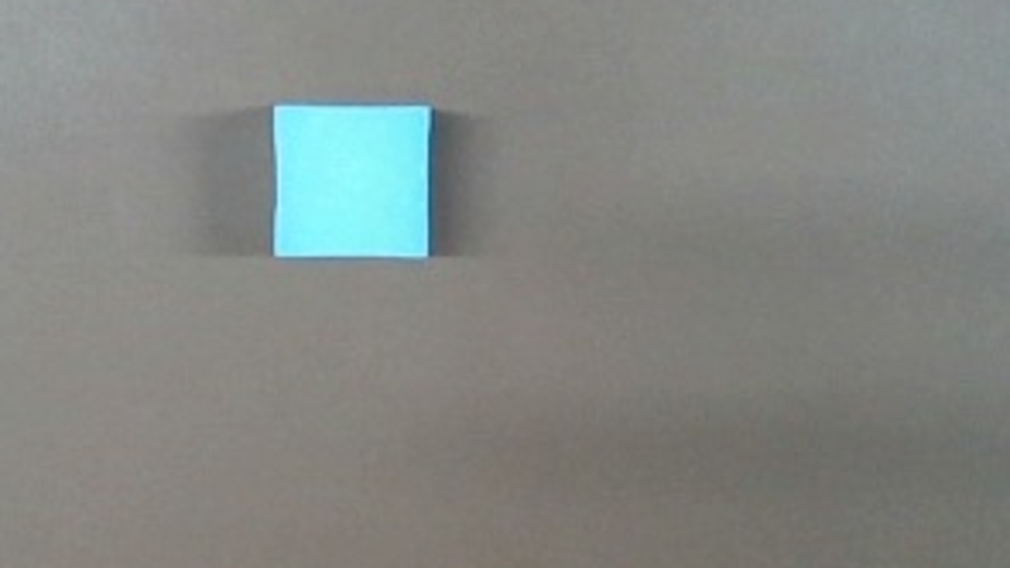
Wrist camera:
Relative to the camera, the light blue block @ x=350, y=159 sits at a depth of 51.9 centimetres.
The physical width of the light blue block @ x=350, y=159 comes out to 5.8 centimetres.
